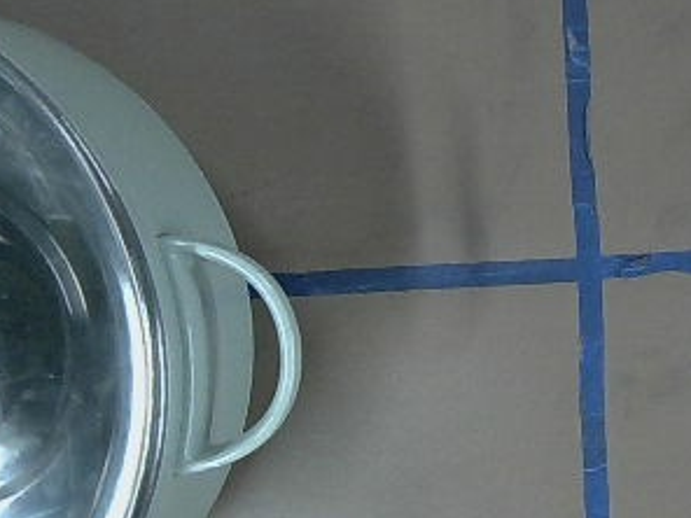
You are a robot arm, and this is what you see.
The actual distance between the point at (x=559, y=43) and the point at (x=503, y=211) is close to 71 mm.
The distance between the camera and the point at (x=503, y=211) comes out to 437 mm.
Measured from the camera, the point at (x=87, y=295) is 415 mm away.
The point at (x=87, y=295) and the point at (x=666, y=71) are 239 mm apart.
